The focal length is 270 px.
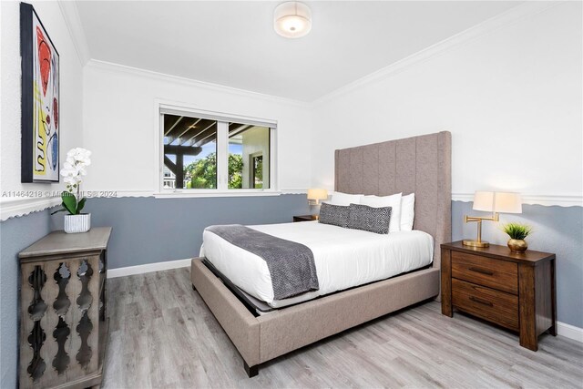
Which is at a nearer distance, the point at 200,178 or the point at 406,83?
the point at 406,83

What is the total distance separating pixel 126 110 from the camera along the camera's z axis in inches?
140

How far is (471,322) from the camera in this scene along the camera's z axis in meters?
2.37

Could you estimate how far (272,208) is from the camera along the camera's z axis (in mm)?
4707

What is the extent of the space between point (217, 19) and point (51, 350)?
8.96ft

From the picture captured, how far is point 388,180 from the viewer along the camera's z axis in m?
3.43

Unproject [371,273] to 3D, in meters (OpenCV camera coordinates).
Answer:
(0.67, 0.66, 2.29)

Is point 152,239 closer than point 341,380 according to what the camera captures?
No

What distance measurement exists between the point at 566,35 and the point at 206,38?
10.3 ft

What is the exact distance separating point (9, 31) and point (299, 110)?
4.04m

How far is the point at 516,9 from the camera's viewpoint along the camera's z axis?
2369mm

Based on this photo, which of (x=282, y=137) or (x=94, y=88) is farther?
(x=282, y=137)

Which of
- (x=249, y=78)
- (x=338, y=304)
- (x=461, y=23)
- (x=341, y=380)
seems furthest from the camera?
(x=249, y=78)

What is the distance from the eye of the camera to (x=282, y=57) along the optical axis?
327 centimetres

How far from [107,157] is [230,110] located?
71.4 inches

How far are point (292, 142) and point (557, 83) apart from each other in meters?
3.46

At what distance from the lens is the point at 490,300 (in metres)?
2.20

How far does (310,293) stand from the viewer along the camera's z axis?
1.93 metres

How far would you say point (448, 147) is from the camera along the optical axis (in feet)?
9.36

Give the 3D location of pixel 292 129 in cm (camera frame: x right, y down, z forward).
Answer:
(2, -117, 494)

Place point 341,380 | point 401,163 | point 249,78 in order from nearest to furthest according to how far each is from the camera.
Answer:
point 341,380
point 401,163
point 249,78

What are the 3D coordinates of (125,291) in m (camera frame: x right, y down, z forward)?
(-1.82, 1.07, 3.00)

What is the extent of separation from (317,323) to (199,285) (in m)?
1.35
